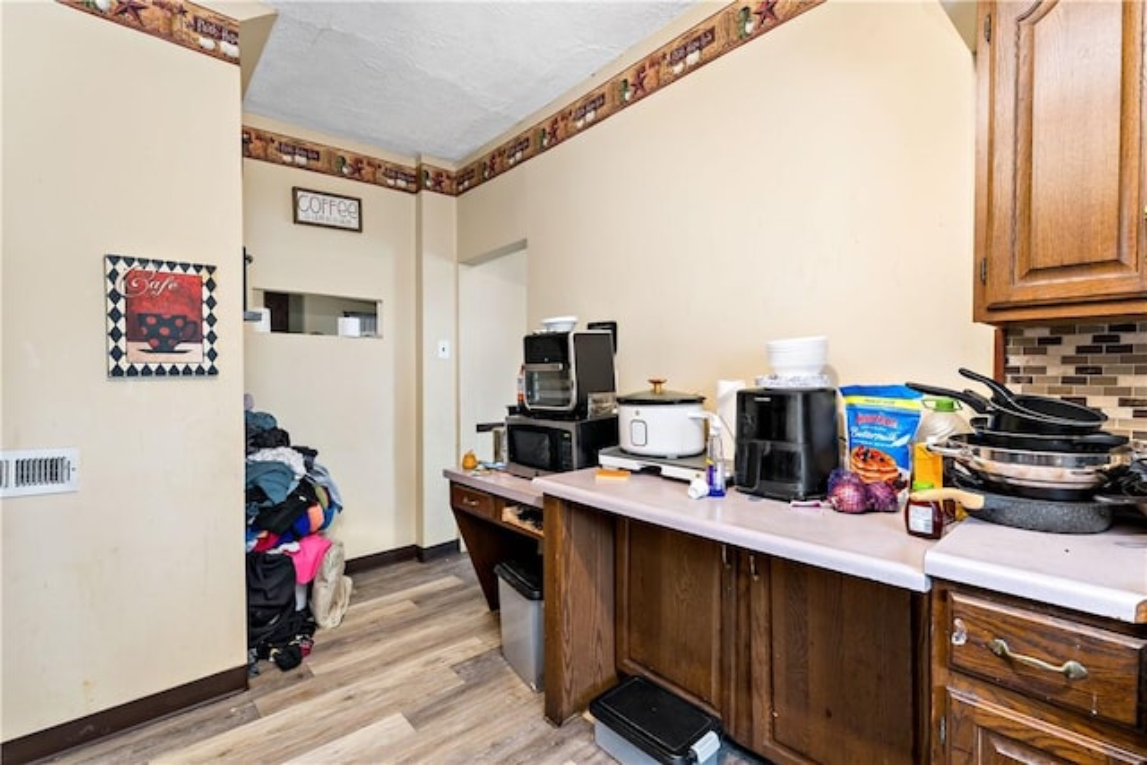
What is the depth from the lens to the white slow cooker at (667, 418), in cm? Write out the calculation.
Edges: (617, 418), (707, 418)
Actual size across the line of sight ≈ 32.0 cm
Size in pixels = 707 − 617 = 90 px
Focal length ≈ 530 px
Distance from the camera = focal length × actual size / size in pixels = 530 × 32.0 / 90 = 188.4 cm
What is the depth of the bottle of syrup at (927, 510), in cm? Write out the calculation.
Edges: (928, 483), (928, 539)
Actual size across the line of sight ≈ 12.2 cm
Size in pixels = 539 − 483 = 56 px
Distance from the camera = focal length × actual size / size in pixels = 530 × 12.2 / 56 = 115.5 cm
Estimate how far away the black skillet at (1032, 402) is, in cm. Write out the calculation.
Edges: (958, 373), (1107, 419)
Actual size across the line of sight ≈ 34.0 cm
Size in pixels = √((1107 − 958)² + (419 − 373)²) = 156 px
Distance from the camera = focal length × actual size / size in pixels = 530 × 34.0 / 156 = 115.5 cm
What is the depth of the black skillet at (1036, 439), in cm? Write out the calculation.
Edges: (972, 431), (1125, 445)
Actual size across the line of sight ≈ 31.4 cm
Size in pixels = √((1125 − 972)² + (445 − 431)²) = 154 px
Distance from the camera = focal length × actual size / size in pixels = 530 × 31.4 / 154 = 108.1 cm
